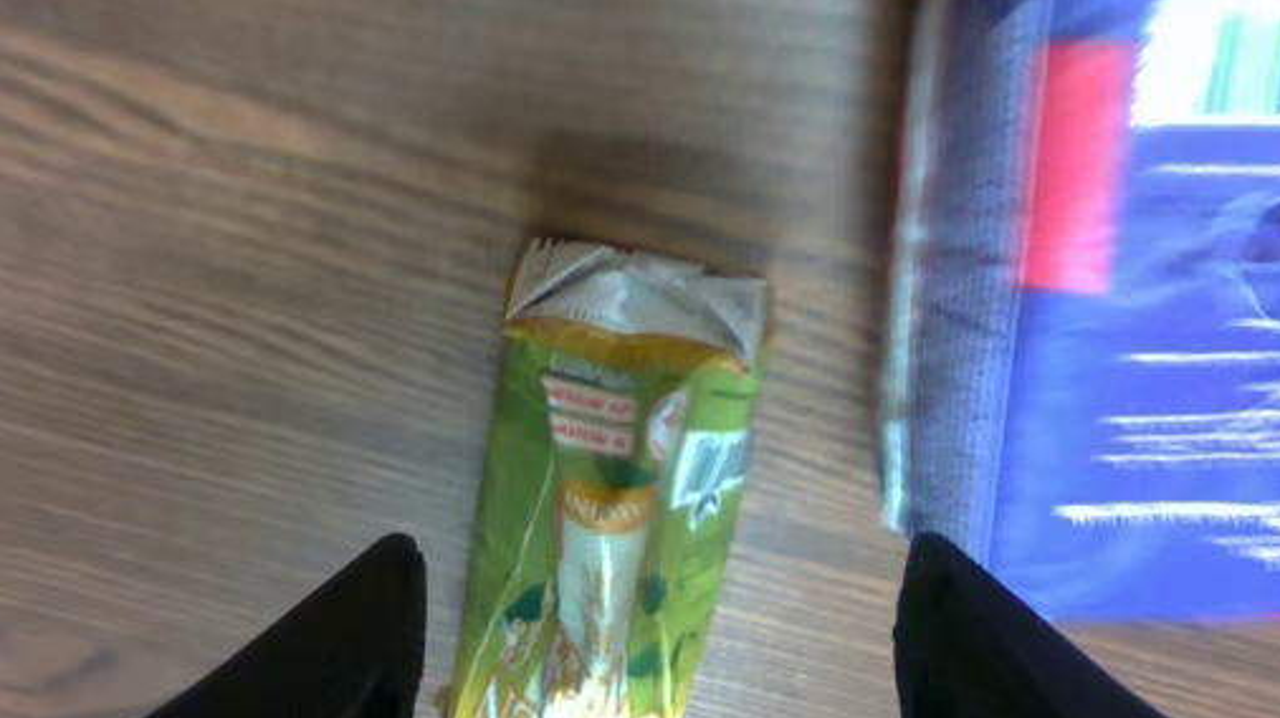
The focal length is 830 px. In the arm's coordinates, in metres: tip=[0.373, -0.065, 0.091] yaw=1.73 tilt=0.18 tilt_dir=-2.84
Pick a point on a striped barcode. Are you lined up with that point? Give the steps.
Striped barcode: at (1278, 56)
Spot straight below the gripper: (650, 401)
Gap right in the picture ≈ 0.088 m
Gap up in the picture ≈ 0.060 m
Picture right, in the arm's axes = (cos(yaw), sin(yaw)) = (cos(1.73), sin(1.73)) = (-0.159, 0.987)
Picture up, in the arm's axes = (-sin(yaw), cos(yaw)) = (-0.987, -0.159)
Move = gap right · picture right + gap up · picture up = 0.088 · (-0.159, 0.987) + 0.060 · (-0.987, -0.159) = (-0.073, 0.077) m
Goal = tip + move = (0.373, -0.065) + (-0.073, 0.077) = (0.300, 0.012) m
Distance to move = √((-0.073)² + 0.077²) = 0.106 m
Lined up (within 0.02 m)? 0.106 ≥ 0.02, so no
